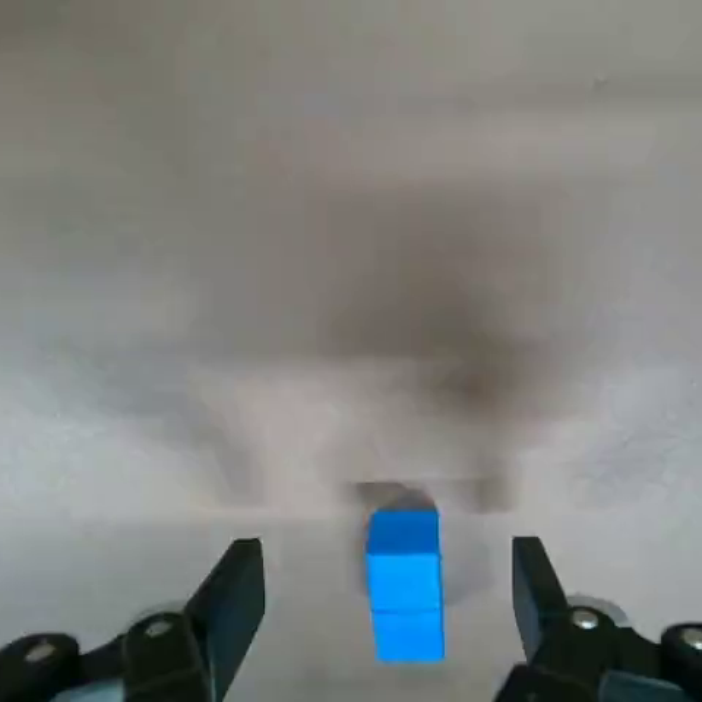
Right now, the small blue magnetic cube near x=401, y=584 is 1.0 centimetres from the gripper tips.
